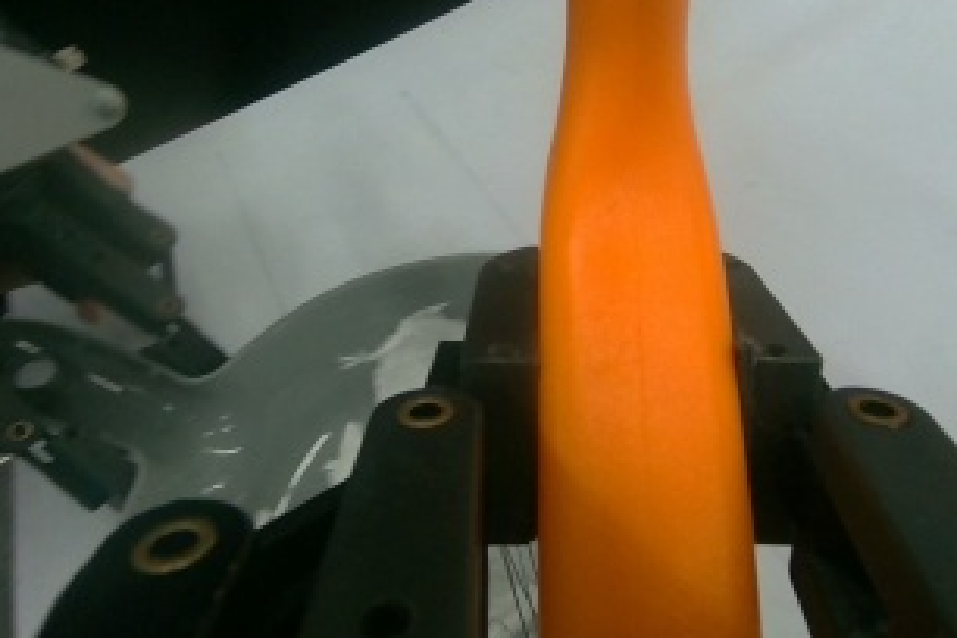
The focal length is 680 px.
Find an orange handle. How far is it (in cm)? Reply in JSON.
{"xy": [645, 520], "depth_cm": 6.9}
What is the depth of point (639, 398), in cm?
7.5
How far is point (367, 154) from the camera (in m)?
0.313
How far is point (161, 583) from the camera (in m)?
0.053
